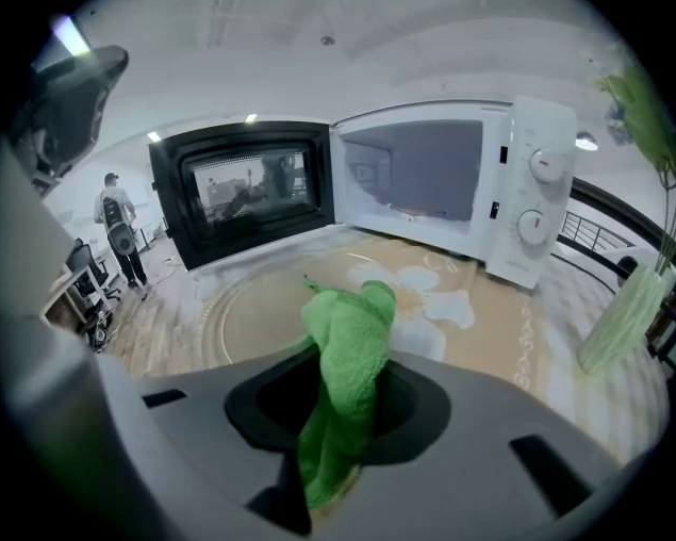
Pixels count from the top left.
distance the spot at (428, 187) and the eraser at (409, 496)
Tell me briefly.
There isn't an eraser in this view.
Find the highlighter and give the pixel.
The camera can't see the highlighter from here.
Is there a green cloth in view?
yes
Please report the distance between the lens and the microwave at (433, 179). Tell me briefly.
Looking through the camera, the microwave at (433, 179) is about 36.6 centimetres away.
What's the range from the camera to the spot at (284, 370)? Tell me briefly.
The spot at (284, 370) has a depth from the camera of 6.9 centimetres.
